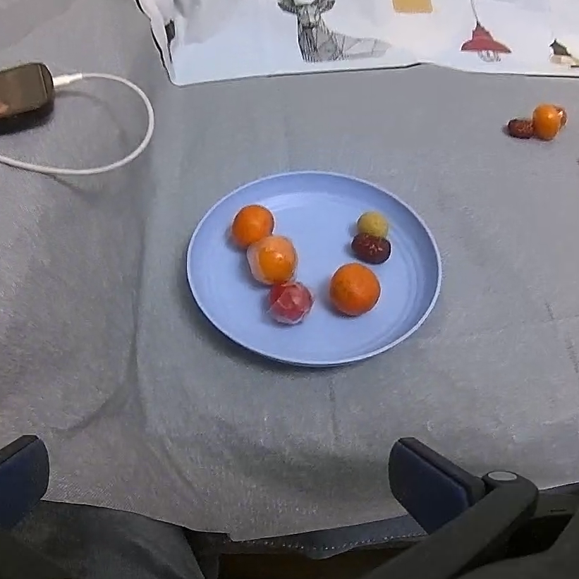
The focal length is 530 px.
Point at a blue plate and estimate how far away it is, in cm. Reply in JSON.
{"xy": [375, 345], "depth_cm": 36.7}
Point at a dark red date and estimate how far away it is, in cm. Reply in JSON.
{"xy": [372, 248], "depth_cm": 40.4}
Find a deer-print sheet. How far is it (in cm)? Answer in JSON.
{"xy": [379, 0], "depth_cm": 62.0}
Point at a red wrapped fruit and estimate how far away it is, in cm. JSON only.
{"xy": [291, 303], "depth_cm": 37.4}
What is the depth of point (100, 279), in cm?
34.0
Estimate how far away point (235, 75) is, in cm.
61.9
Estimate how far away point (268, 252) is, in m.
0.388
